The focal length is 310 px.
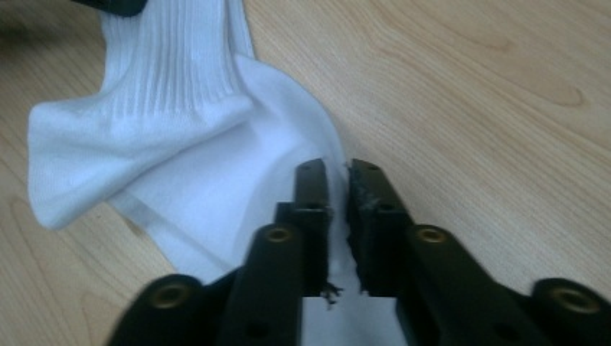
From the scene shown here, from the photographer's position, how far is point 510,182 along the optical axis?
14.1 cm

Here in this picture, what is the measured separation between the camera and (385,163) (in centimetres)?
14.5

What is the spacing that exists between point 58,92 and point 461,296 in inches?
7.72

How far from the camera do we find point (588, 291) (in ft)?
0.185

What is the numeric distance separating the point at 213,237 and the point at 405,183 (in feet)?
0.282

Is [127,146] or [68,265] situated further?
[68,265]

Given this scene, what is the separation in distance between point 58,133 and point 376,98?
5.02 inches

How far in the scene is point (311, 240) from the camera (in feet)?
0.255

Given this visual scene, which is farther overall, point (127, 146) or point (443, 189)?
point (443, 189)

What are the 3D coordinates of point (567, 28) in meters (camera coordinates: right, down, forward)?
(0.135, -0.074, 0.160)

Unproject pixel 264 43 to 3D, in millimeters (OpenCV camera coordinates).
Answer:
(-21, -67, 163)

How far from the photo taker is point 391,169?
14.4 centimetres

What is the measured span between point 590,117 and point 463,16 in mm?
78

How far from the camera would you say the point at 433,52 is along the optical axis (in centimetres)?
15.9

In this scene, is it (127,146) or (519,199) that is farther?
(519,199)

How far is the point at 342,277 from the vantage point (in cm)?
11.2

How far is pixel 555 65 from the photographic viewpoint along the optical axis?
155 mm
